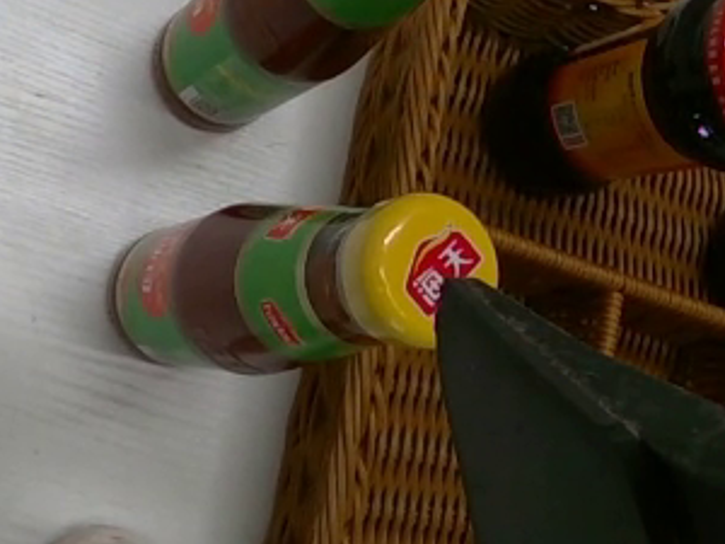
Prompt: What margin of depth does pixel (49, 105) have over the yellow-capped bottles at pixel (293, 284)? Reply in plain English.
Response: Compared with the yellow-capped bottles at pixel (293, 284), pixel (49, 105) is farther from the lens by 0.120 metres.

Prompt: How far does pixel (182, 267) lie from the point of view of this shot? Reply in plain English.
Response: By my estimate, pixel (182, 267) is 0.287 metres from the camera.

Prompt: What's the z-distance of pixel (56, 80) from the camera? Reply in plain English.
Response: The range from the camera to pixel (56, 80) is 0.353 metres.

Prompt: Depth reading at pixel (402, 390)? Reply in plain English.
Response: The range from the camera to pixel (402, 390) is 0.410 metres.

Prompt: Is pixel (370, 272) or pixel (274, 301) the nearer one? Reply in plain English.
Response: The nearer to the camera, of pixel (370, 272) and pixel (274, 301), is pixel (370, 272).

